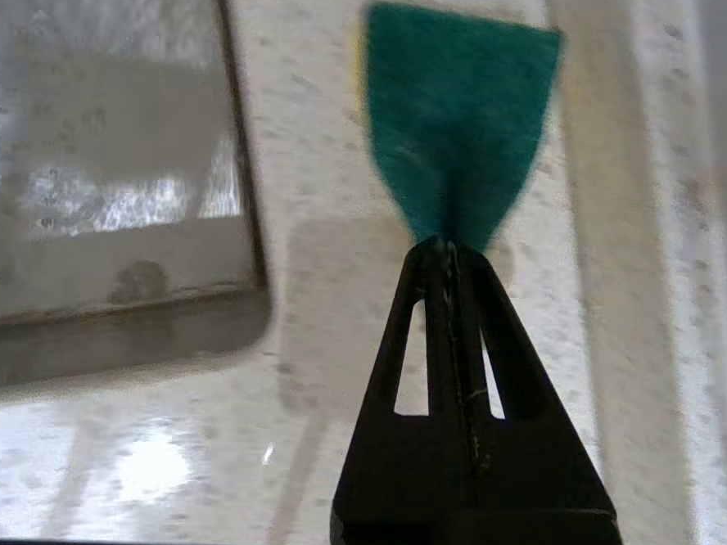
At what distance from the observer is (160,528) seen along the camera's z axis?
0.161 metres

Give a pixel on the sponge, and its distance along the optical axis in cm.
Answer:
[455, 122], 14.6 cm

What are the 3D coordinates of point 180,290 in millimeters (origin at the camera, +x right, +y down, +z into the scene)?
(-59, 6, 175)

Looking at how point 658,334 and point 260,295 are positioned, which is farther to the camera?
point 260,295

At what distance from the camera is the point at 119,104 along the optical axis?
0.566 feet

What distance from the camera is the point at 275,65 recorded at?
0.173 meters

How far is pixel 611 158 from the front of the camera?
0.513 feet

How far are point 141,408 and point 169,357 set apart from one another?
0.017 metres

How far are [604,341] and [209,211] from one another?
136 mm

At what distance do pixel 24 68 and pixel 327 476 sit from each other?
157 mm

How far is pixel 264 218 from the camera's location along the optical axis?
171 mm

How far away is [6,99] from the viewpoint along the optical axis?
6.62 inches

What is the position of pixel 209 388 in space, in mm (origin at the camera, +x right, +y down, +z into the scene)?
(-47, 36, 165)

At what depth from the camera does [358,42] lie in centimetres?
17.6

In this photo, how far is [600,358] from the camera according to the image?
0.567 ft
